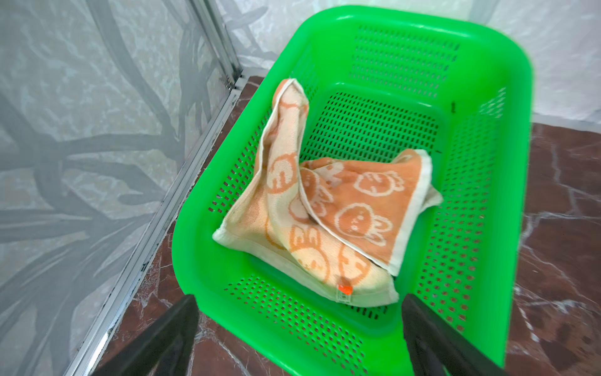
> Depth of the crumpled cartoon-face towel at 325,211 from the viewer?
Roughly 10.1in.
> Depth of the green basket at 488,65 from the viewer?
Roughly 9.7in.
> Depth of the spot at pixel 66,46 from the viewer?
Roughly 8.8in.
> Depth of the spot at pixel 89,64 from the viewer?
Roughly 9.5in.
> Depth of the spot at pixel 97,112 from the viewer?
Roughly 10.3in.
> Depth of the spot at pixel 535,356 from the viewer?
Roughly 8.1in.
